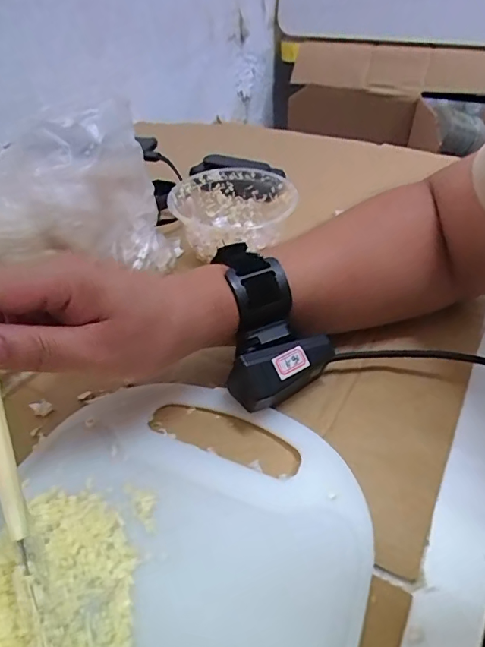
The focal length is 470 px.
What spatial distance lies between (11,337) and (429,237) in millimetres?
267

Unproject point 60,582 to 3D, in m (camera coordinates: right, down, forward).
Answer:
(-0.090, 0.128, 0.221)

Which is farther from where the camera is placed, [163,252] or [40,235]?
[163,252]

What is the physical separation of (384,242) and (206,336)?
0.139 meters

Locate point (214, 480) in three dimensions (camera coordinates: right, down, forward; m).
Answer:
(-0.016, 0.092, 0.267)

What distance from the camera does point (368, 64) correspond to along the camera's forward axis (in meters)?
0.954

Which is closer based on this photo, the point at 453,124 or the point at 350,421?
the point at 350,421

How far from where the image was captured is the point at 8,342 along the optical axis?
0.220 meters

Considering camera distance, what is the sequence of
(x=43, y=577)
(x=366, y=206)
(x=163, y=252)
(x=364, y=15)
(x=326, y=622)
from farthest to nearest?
(x=364, y=15)
(x=163, y=252)
(x=366, y=206)
(x=326, y=622)
(x=43, y=577)

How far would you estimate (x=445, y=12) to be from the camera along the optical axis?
0.929m

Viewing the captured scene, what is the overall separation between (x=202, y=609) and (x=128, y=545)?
5.0 centimetres

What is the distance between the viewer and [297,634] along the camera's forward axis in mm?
210

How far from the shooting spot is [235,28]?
3.059ft

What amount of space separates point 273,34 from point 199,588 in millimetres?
1148

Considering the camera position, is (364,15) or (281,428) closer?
(281,428)

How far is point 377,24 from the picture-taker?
0.965m

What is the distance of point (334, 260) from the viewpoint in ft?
1.032

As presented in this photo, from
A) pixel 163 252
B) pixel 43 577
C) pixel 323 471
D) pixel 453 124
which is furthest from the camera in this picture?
pixel 453 124

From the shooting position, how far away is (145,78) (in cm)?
78.9

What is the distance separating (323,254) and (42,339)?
0.609 feet

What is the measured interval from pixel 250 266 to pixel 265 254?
0.116ft

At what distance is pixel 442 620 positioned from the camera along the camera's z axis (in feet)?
0.709

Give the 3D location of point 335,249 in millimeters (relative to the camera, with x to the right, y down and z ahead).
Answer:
(62, -49, 322)
